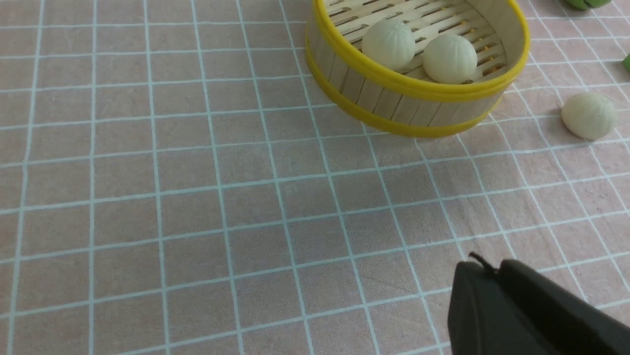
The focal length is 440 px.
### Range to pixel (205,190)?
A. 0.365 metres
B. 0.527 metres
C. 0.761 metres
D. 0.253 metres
A

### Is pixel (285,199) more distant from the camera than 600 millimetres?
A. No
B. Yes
A

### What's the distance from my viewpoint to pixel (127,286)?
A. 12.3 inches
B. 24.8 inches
A

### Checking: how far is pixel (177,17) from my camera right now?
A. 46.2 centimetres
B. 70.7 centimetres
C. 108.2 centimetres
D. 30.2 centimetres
A

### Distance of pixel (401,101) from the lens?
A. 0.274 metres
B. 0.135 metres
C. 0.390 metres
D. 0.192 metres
C

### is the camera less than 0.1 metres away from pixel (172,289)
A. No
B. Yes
A

